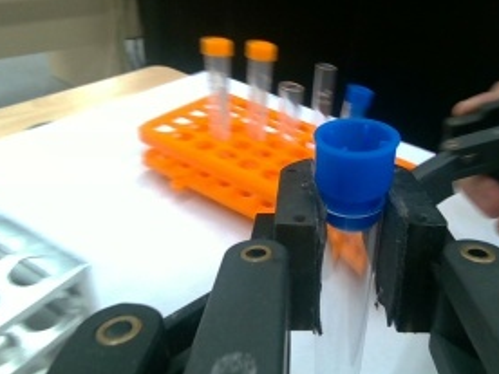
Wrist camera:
Q: To guide a person at the camera from the orange-capped tube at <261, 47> to the blue cap at <362, 185>, do I say go right or left?
A: right
Q: Is it false that the blue cap at <362, 185> is closer to the camera than the orange-capped tube?
A: no
Q: Suppose the orange-capped tube slid a tiny bit left within the picture. Would its on-screen distance from the blue cap at <362, 185> grow?
A: yes
Q: If the arm drove the camera straight at either of the orange-capped tube or the blue cap at <362, 185> at the same speed, which would leave more time to stop before impact?
A: the orange-capped tube
